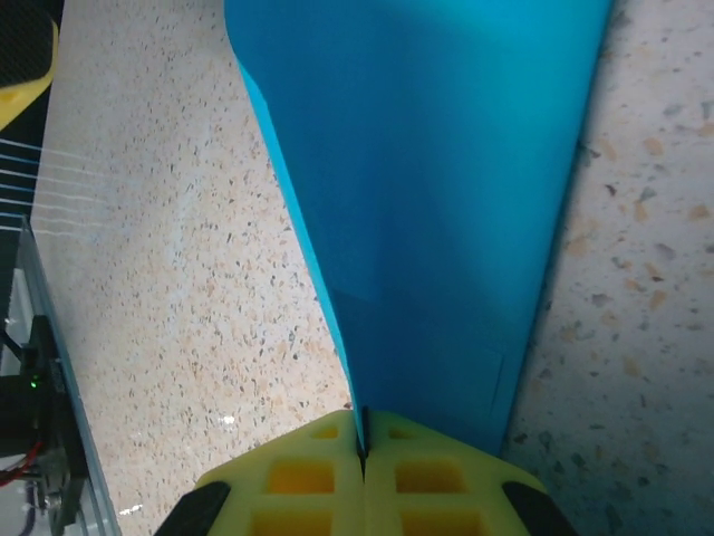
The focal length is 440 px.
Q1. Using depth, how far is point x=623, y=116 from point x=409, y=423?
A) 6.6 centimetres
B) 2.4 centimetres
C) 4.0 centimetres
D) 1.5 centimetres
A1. A

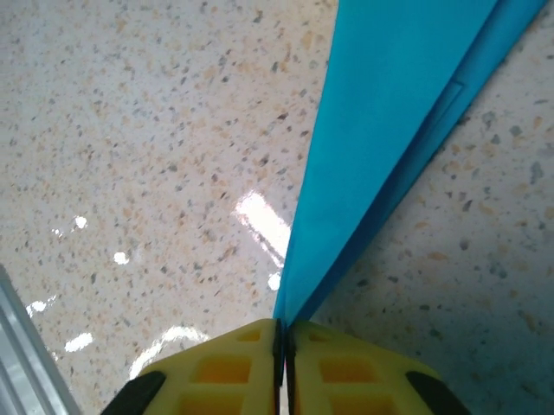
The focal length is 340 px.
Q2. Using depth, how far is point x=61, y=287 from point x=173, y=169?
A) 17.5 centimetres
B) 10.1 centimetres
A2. B

